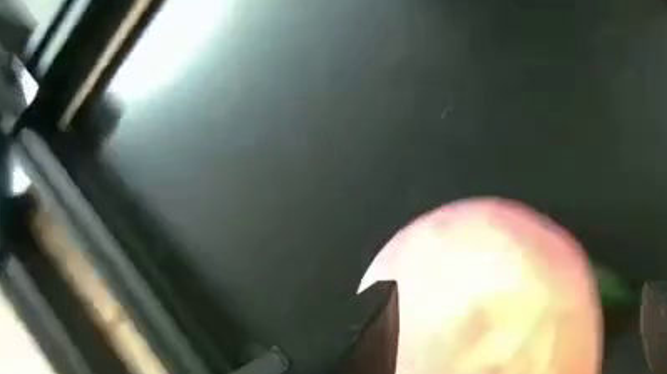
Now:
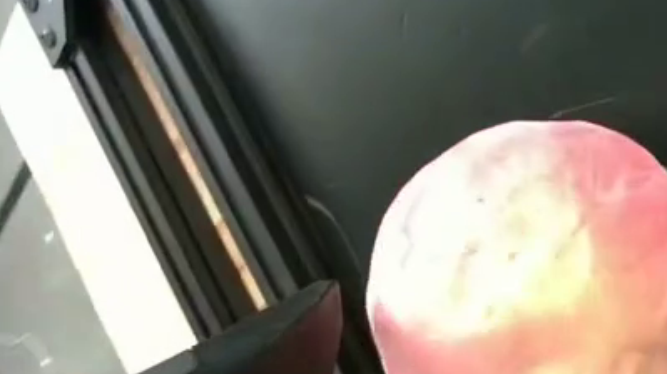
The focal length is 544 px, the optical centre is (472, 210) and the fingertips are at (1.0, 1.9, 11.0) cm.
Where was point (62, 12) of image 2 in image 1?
out of view
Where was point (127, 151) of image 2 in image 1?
[55, 326]
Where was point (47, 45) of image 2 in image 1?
out of view
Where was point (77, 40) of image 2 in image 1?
[10, 247]
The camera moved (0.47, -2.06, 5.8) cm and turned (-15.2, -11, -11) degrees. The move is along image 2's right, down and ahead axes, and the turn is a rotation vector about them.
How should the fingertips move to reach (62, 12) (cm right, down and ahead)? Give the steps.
In image 1: out of view, so can't triangulate
Depth ≈ 22.4 cm
Right of the camera ≈ -17.2 cm
Down from the camera ≈ -8.3 cm
From the fingertips = (right, down, depth) - fingertips = (-17.2, -8.3, 22.4) - (1.0, 1.9, 11.0) = (-18.2, -10.2, 11.4) cm
Between the fingers? no
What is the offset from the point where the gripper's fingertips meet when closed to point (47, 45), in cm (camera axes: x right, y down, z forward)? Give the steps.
In image 1: out of view, so can't triangulate
Depth ≈ 23.4 cm
Right of the camera ≈ -18.6 cm
Down from the camera ≈ -7.2 cm
From the fingertips = (right, down, depth) - fingertips = (-18.6, -7.2, 23.4) - (1.0, 1.9, 11.0) = (-19.6, -9.1, 12.4) cm
Between the fingers? no
